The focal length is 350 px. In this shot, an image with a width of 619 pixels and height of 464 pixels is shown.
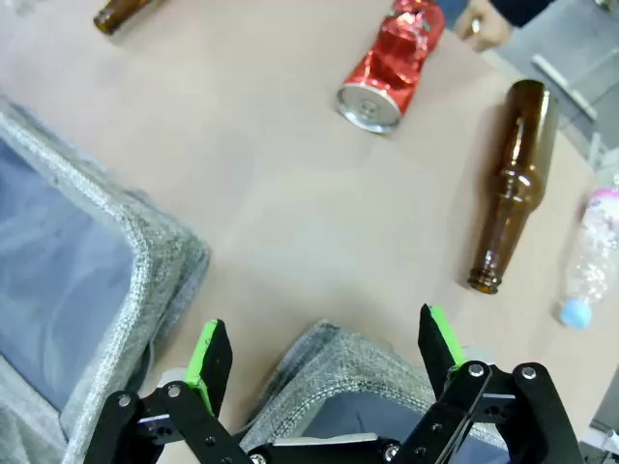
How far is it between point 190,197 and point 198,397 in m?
0.182

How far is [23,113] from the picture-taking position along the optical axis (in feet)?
0.766

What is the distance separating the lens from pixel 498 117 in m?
0.288

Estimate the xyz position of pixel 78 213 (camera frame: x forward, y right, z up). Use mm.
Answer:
(230, -176, 19)

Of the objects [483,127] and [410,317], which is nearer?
[410,317]

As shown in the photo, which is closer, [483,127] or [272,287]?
[272,287]

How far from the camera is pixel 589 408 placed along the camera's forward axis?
0.905 feet

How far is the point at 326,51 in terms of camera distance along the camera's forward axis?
0.895ft

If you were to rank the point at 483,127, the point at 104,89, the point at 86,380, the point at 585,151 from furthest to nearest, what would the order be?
the point at 585,151 > the point at 483,127 > the point at 104,89 > the point at 86,380

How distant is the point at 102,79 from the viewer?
247 mm

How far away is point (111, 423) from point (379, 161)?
24.6 centimetres

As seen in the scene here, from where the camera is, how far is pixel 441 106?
0.921 ft

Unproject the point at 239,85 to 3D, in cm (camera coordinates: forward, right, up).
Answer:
(26.1, -5.6, 12.2)

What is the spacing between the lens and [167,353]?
0.761 feet

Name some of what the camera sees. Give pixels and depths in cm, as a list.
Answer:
- blue cap (575, 313): 25.0 cm

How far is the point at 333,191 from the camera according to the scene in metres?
0.261

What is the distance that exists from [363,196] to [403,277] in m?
0.069
